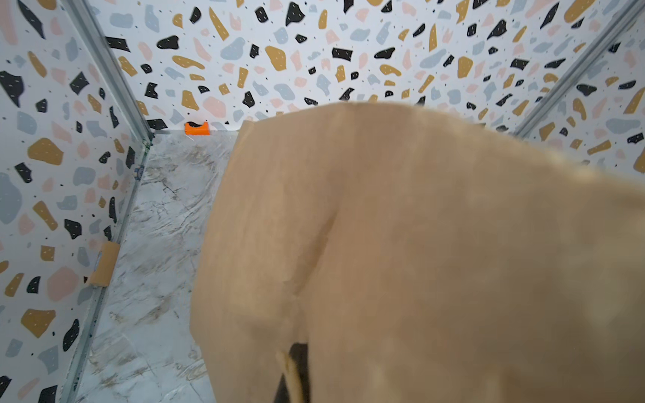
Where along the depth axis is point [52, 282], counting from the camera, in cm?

37.8 centimeters

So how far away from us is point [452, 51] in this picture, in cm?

67.3 centimeters

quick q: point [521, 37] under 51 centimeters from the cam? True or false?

False

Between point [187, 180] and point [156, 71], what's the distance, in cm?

23.9 centimeters

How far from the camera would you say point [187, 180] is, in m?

0.590 meters

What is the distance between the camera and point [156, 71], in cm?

57.1 centimeters

